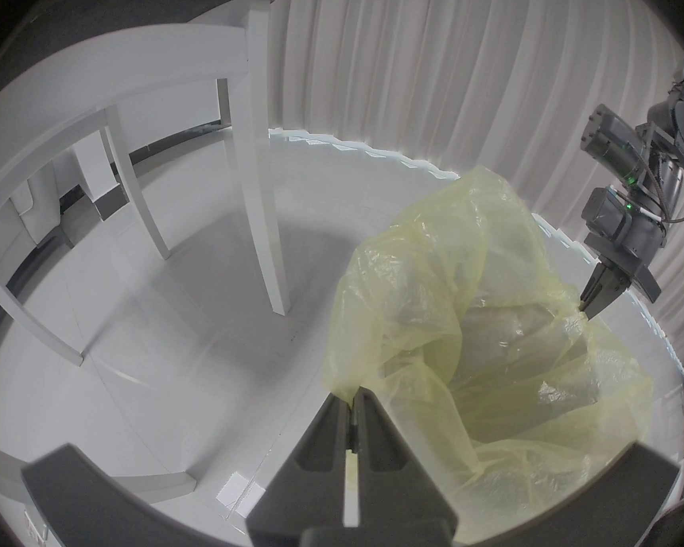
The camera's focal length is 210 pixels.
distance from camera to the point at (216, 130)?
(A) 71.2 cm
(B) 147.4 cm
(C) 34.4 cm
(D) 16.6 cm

(B)

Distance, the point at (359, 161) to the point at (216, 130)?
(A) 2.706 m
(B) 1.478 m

(B)

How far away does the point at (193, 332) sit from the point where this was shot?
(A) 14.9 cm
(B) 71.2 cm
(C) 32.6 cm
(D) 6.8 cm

(C)

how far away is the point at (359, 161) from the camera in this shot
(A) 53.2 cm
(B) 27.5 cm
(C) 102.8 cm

(C)

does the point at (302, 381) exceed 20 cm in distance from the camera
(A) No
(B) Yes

(B)

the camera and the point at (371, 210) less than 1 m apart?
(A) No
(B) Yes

(B)

